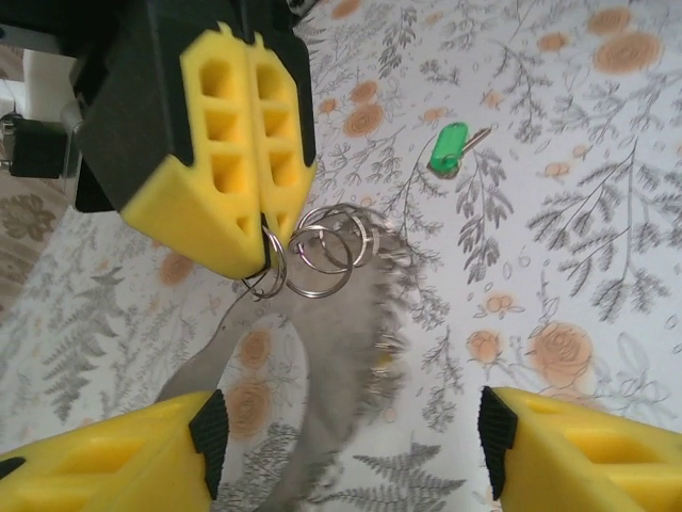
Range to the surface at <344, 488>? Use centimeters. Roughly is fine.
It's about 23 centimeters away.
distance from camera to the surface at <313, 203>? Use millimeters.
That's 352 millimeters.
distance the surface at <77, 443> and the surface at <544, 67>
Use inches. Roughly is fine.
Roughly 14 inches.
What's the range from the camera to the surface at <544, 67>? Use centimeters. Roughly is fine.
Estimated at 32 centimeters.
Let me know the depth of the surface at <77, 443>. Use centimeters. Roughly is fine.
Close to 7 centimeters.
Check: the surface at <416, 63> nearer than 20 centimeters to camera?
no
